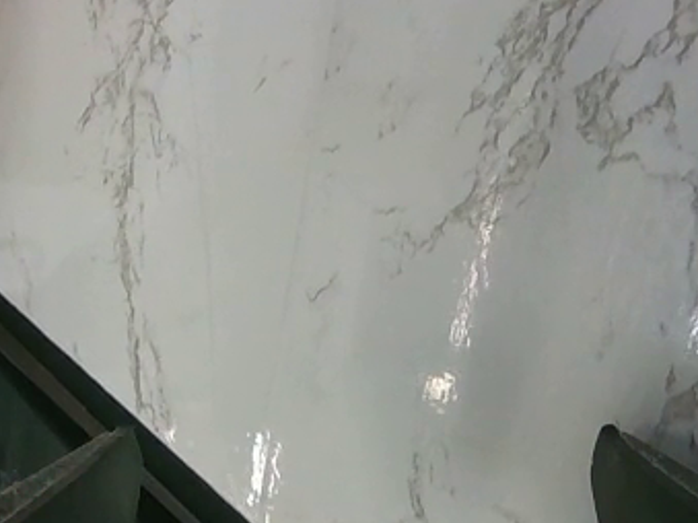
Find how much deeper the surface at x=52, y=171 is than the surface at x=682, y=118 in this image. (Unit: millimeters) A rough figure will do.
Around 196 millimeters

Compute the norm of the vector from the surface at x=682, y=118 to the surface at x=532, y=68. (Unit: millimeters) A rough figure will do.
Around 34 millimeters

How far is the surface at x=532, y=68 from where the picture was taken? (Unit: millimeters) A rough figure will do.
Around 162 millimeters

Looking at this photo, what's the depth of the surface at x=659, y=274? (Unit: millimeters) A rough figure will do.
Around 142 millimeters

